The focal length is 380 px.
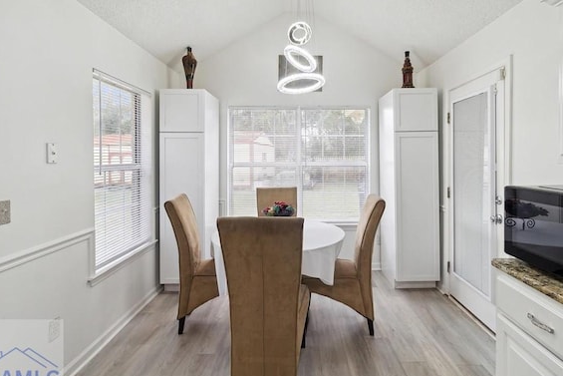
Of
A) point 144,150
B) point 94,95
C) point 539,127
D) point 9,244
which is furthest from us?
point 144,150

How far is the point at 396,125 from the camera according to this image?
3950mm

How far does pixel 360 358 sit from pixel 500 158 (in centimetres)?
177

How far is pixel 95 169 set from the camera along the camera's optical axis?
286 centimetres

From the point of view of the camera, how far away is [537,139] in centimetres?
237

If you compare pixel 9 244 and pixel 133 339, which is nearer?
pixel 9 244

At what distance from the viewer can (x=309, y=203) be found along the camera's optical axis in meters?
4.68

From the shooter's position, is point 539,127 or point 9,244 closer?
point 9,244

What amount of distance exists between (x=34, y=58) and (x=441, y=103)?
352cm

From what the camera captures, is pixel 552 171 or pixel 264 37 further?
pixel 264 37

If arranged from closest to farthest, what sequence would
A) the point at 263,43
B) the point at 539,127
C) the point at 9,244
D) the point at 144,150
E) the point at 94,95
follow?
1. the point at 9,244
2. the point at 539,127
3. the point at 94,95
4. the point at 144,150
5. the point at 263,43

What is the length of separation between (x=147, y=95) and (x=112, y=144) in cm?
88

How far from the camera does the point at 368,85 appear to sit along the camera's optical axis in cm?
456

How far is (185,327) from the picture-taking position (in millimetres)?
3108

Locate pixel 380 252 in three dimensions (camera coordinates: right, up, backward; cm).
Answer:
(119, -78, -460)

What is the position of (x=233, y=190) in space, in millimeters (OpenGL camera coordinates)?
(-574, -38, -4651)

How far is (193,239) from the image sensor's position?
9.99 ft

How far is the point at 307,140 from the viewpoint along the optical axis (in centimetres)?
463

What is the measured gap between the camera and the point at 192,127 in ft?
13.0

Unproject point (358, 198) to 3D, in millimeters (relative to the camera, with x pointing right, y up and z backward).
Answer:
(935, -135, -4650)

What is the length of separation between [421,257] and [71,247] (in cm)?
318

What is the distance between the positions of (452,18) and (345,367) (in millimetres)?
2858

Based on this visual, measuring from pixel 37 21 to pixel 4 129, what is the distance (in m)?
0.69
